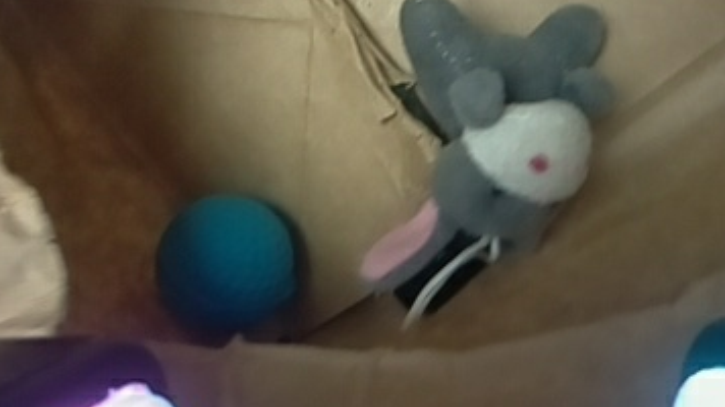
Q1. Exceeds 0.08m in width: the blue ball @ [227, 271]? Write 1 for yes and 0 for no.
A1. 0

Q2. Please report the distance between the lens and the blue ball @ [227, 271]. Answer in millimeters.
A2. It's 188mm away.

